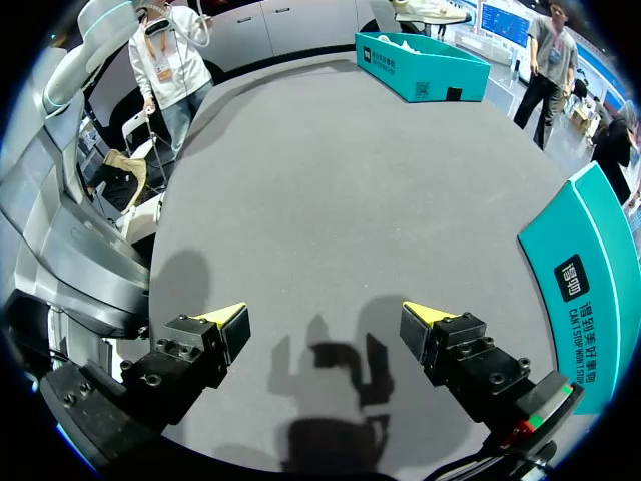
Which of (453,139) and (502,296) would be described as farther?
(453,139)

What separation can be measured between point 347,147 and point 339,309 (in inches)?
10.81

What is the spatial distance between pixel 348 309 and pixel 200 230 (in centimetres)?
26.5

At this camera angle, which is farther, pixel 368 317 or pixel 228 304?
pixel 228 304

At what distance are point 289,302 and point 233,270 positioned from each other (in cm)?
9.5

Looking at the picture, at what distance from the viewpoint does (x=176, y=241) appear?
1.024 feet

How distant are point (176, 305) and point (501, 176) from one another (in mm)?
608

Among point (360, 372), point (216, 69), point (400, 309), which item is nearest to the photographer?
point (360, 372)

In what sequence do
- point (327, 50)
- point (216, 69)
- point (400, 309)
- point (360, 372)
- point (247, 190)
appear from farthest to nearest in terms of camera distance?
point (327, 50) → point (216, 69) → point (247, 190) → point (400, 309) → point (360, 372)

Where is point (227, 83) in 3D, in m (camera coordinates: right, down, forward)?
(-0.436, -0.661, 0.716)

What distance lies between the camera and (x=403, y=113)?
409mm

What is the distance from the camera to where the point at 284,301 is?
0.244m

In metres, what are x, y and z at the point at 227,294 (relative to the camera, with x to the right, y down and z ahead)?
(-0.130, 0.086, 0.256)

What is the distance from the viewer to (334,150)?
0.364 metres

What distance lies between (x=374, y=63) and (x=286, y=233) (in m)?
0.594

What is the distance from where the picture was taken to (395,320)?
0.712 feet

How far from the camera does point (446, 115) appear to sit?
0.398 m

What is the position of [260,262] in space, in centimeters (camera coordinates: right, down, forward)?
(-8.6, 4.2, 27.4)

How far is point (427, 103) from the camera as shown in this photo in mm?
430

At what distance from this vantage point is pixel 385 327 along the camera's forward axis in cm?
21.5

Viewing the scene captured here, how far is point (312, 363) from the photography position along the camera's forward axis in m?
0.204

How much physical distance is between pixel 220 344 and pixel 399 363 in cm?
19.8

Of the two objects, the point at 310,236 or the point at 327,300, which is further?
the point at 310,236
